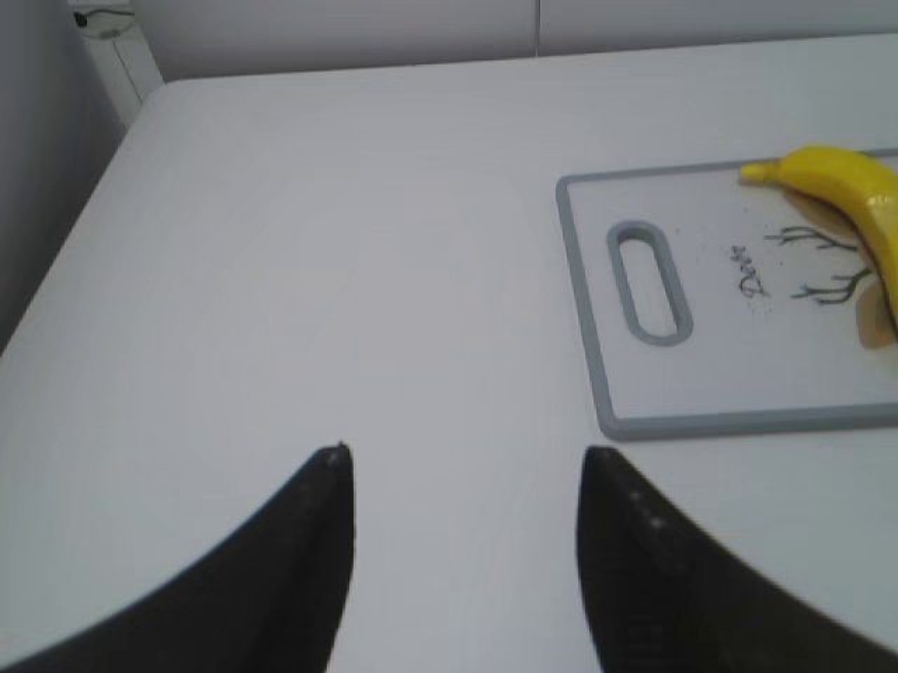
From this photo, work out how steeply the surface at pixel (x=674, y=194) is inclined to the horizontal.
0°
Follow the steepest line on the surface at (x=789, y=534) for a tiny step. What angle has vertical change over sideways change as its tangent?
0°
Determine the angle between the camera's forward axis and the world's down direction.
40°
